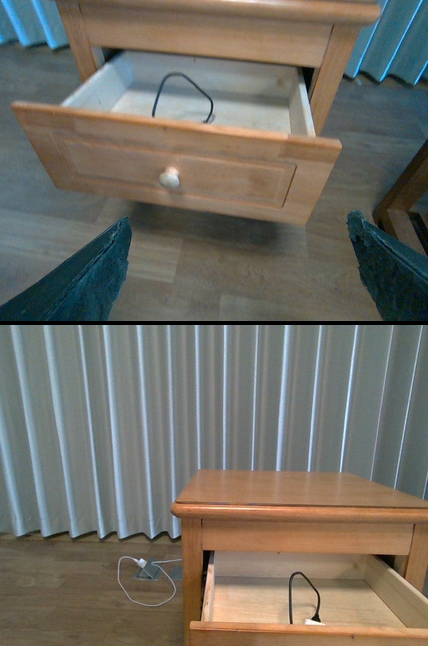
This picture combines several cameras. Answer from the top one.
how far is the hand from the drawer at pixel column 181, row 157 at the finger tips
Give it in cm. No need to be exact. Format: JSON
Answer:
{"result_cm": 22}
